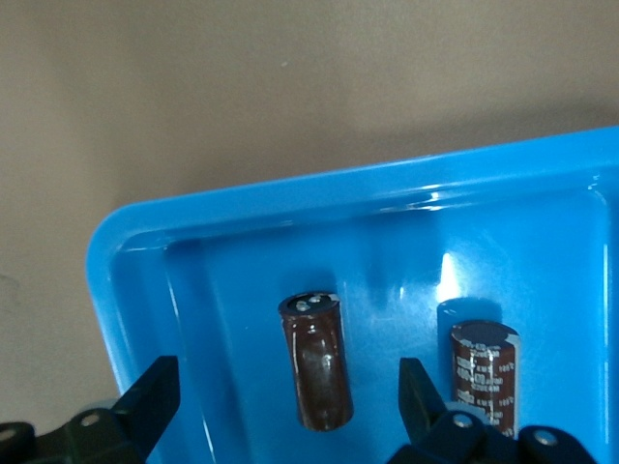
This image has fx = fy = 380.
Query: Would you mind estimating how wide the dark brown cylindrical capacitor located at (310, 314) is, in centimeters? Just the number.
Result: 2.3
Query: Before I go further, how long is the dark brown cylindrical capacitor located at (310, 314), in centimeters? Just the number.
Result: 6.4
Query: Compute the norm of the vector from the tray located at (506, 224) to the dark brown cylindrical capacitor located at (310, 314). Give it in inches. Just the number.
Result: 3.9
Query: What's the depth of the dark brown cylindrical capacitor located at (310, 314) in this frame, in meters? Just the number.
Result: 0.165
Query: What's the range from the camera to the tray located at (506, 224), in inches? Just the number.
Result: 6.7
